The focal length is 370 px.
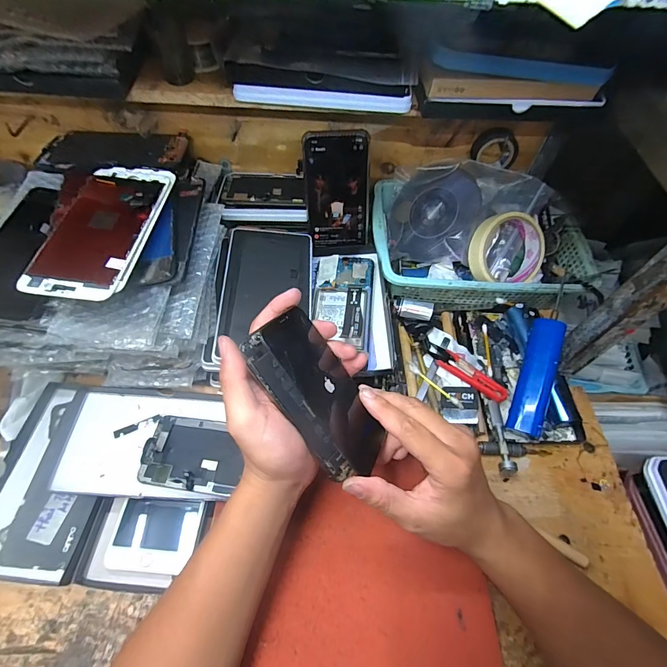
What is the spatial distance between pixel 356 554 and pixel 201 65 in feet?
1.717

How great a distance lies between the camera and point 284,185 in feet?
1.638

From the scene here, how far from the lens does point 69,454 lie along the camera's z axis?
369mm

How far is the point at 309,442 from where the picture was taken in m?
0.302

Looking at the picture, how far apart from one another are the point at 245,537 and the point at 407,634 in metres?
0.171

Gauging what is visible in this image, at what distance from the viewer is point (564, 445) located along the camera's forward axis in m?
0.411

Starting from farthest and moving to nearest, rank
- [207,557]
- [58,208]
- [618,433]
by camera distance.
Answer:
[618,433] > [58,208] > [207,557]

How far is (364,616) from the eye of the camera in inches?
12.57

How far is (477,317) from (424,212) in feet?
0.516

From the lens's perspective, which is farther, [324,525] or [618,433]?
[618,433]

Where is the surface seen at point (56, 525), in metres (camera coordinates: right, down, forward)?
(-0.260, 0.179, 0.348)

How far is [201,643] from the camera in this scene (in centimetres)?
25.2

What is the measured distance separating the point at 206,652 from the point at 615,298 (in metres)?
0.456

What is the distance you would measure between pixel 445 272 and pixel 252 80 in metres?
0.305

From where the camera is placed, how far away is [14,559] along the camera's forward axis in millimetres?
333

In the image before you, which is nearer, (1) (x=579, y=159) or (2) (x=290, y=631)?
(2) (x=290, y=631)

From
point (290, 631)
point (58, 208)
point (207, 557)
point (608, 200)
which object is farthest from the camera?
point (608, 200)

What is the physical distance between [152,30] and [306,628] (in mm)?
567

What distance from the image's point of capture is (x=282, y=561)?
33.9 cm

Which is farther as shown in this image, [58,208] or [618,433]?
[618,433]

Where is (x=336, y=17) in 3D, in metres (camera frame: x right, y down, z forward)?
(0.003, -0.319, 0.376)

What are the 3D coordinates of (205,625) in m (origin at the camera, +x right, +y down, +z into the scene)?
(-0.088, 0.200, 0.256)

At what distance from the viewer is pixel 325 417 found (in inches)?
12.27
